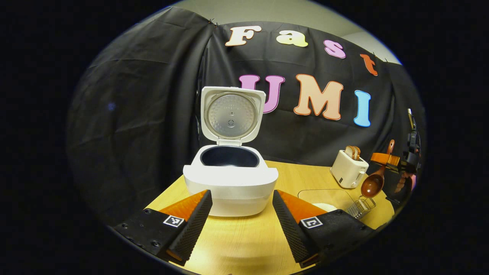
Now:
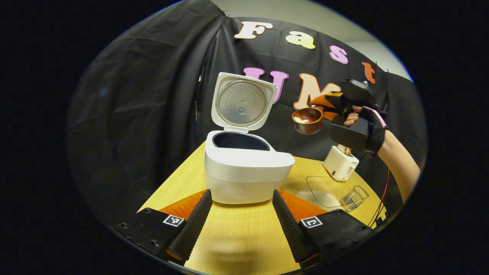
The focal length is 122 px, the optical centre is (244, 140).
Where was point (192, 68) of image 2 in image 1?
[187, 82]
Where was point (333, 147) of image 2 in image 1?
[340, 152]
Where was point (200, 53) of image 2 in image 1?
[193, 66]
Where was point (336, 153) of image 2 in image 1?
[344, 158]
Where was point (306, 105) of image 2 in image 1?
[307, 108]
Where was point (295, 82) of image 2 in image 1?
[292, 85]
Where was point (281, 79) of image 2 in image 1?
[277, 84]
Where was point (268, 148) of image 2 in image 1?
[258, 162]
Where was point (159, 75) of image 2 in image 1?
[154, 93]
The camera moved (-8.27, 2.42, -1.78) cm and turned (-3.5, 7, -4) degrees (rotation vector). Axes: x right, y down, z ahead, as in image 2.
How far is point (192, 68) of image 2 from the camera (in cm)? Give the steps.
In image 1: (187, 82)
Lens distortion: too large to triangulate
Depth by eye ~ 57.0 cm
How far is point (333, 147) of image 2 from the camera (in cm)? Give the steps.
In image 1: (340, 152)
Lens distortion: too large to triangulate
Depth by eye ~ 59.1 cm
